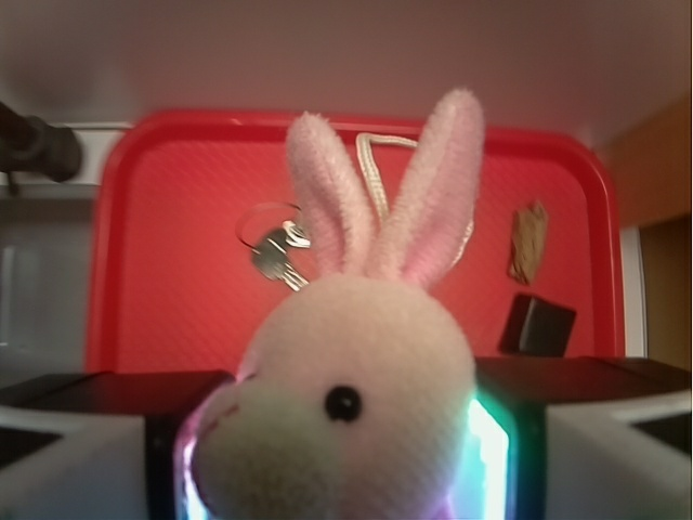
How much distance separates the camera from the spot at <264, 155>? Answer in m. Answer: ~0.290 meters
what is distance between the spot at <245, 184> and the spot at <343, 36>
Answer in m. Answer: ~0.131 meters
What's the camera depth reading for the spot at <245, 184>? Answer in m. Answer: ~0.287 meters
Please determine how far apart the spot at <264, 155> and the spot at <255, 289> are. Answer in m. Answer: ~0.110 meters
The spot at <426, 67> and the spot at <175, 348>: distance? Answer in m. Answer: ~0.269 meters
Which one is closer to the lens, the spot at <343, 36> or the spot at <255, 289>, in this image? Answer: The spot at <343, 36>
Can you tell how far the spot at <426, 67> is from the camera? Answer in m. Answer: ~0.234 meters
